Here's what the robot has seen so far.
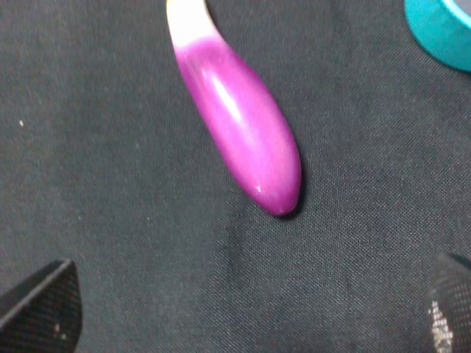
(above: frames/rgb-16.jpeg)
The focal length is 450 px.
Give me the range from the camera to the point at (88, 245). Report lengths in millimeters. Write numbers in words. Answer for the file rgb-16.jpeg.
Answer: Three hundred seventeen millimetres.
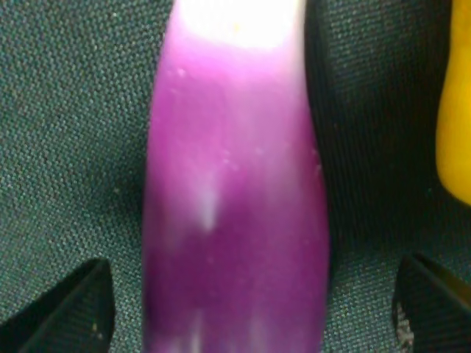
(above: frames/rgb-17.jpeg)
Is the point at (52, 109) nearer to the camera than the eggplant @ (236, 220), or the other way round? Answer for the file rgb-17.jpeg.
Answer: The eggplant @ (236, 220).
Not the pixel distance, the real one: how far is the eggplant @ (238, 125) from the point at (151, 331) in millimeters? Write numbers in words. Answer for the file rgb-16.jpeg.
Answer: One hundred fifty millimetres.
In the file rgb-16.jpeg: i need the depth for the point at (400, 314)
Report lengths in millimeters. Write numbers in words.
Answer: Two hundred ninety-eight millimetres.
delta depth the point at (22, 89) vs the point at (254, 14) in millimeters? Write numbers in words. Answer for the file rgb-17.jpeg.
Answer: Thirty-three millimetres.
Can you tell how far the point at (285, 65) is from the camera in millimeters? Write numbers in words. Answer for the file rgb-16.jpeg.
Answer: Three hundred thirty-three millimetres.
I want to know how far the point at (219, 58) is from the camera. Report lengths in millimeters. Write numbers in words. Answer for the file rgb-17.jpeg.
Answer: One hundred one millimetres.
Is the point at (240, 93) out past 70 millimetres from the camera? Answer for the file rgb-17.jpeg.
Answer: Yes.
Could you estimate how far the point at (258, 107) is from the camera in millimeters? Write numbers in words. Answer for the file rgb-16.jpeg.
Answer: Two hundred ninety-four millimetres.
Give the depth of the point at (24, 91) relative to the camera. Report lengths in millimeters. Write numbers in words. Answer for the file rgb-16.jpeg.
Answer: Three hundred thirty-seven millimetres.
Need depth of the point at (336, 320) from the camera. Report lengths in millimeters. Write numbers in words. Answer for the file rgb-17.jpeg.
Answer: One hundred fifty millimetres.
